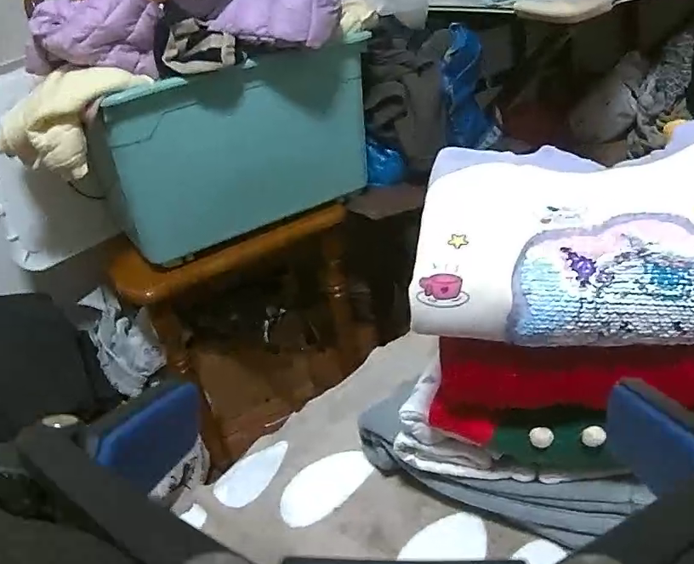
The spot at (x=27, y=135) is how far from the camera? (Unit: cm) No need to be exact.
Roughly 87 centimeters from the viewpoint.

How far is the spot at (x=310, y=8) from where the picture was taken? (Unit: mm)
Around 925 millimeters.

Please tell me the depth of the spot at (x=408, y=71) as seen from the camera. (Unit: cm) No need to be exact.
The depth is 117 centimeters.

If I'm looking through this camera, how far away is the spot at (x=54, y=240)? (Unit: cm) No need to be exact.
The depth is 119 centimeters.

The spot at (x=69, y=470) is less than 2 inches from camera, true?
No

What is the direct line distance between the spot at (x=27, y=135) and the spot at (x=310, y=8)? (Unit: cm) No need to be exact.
About 48 centimeters, straight-line.

